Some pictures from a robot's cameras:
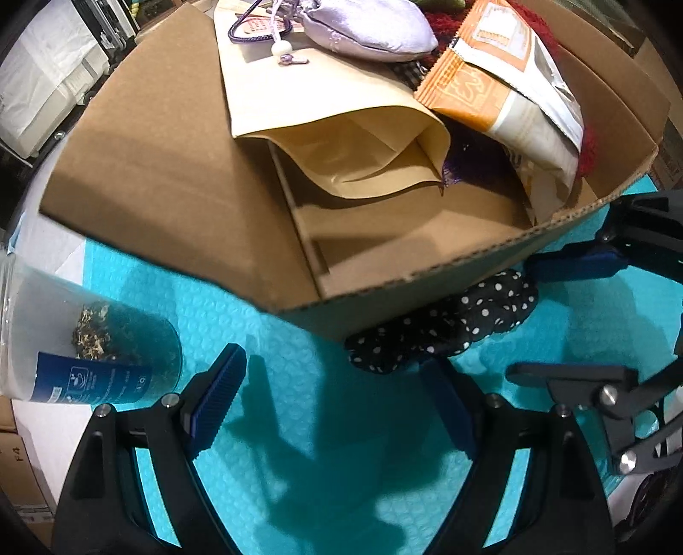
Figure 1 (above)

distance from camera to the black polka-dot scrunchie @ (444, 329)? The black polka-dot scrunchie @ (444, 329) sits 4.1 inches from the camera.
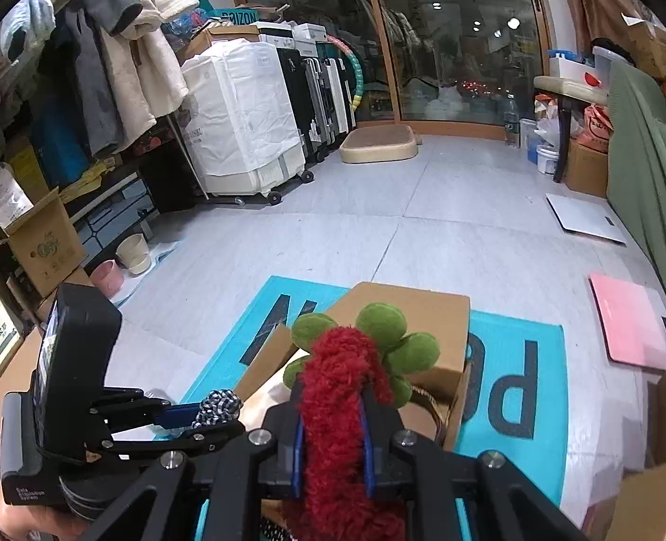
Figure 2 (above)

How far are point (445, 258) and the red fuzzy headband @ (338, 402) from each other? The estimated distance from the red fuzzy headband @ (338, 402) to point (445, 258) is 24.8 inches.
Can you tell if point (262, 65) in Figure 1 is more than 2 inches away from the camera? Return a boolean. true
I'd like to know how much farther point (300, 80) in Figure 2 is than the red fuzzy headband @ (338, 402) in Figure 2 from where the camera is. With the red fuzzy headband @ (338, 402) in Figure 2 set to zero depth, point (300, 80) in Figure 2 sits at 43.6 inches.
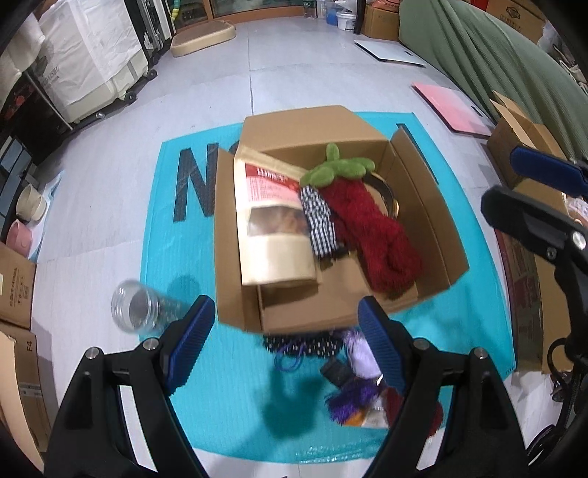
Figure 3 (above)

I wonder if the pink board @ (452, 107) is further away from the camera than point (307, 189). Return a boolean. true
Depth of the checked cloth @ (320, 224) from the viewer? The range from the camera to the checked cloth @ (320, 224) is 11.2 inches.
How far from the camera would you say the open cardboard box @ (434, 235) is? The camera's distance to the open cardboard box @ (434, 235) comes out to 9.4 inches.
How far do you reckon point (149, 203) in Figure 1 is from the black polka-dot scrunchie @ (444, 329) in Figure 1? The 3D distance between point (149, 203) in Figure 1 and the black polka-dot scrunchie @ (444, 329) in Figure 1 comes to 4.4 inches.
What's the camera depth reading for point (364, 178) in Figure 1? Point (364, 178) in Figure 1 is at a depth of 5.0 inches.
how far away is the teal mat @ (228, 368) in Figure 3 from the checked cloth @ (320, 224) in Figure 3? Measured in 3D, the distance from the checked cloth @ (320, 224) in Figure 3 to the teal mat @ (228, 368) in Figure 3 is 9.2 inches.
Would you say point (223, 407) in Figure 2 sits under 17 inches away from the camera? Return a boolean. true
